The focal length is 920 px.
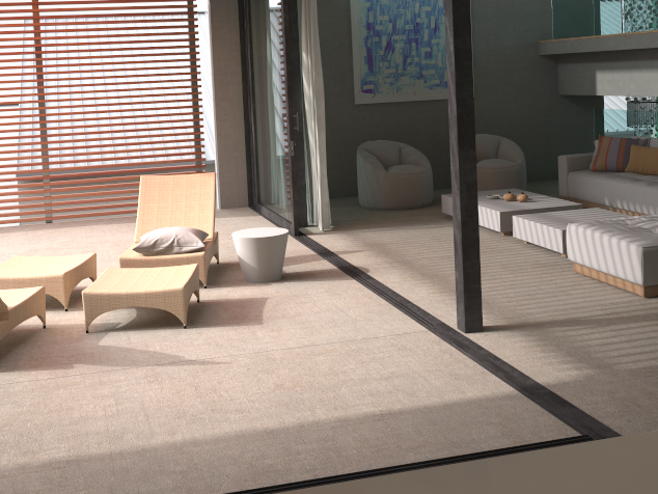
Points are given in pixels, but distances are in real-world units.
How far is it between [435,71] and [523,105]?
142 cm

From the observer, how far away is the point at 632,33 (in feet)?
34.6

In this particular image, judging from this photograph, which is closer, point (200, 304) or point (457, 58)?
point (457, 58)

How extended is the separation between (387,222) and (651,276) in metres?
4.02

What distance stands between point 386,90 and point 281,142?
111 inches

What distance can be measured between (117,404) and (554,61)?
31.3 feet

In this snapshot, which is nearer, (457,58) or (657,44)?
(457,58)

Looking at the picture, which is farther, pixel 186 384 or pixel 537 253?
pixel 537 253

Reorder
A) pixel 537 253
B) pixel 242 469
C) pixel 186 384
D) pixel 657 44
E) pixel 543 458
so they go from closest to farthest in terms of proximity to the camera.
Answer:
pixel 543 458 < pixel 242 469 < pixel 186 384 < pixel 537 253 < pixel 657 44

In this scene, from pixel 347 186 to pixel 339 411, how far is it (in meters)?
7.68

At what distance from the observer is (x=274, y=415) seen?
4725mm

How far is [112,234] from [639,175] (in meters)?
5.83

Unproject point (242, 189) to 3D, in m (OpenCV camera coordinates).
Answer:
(-1.12, -0.74, 11.86)

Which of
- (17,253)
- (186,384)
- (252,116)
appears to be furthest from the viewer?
(252,116)

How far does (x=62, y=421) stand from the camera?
15.6 ft

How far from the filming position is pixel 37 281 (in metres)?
6.91

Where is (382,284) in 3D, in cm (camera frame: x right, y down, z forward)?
(42, 29, 726)

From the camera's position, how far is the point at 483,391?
4.93 meters

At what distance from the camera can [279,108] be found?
976 centimetres

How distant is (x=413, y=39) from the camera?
12.1 metres

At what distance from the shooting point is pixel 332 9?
1178 cm

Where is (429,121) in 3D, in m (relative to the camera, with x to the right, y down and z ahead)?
(1.37, -1.70, 12.40)

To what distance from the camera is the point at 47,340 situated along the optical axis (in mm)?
6213
